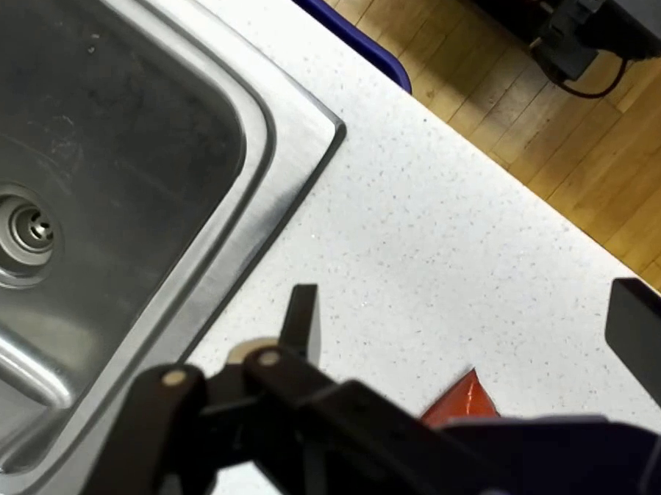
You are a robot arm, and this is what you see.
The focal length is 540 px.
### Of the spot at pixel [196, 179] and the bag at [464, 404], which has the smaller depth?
the bag at [464, 404]

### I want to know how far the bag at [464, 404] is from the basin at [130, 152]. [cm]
39.1cm

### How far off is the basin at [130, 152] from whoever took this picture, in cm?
54.0cm

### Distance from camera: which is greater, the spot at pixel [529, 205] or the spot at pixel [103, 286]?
the spot at pixel [103, 286]

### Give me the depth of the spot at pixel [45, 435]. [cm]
54.1cm

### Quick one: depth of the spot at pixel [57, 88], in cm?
53.2cm

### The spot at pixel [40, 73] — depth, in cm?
53.1cm

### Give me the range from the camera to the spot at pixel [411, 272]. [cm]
40.4cm

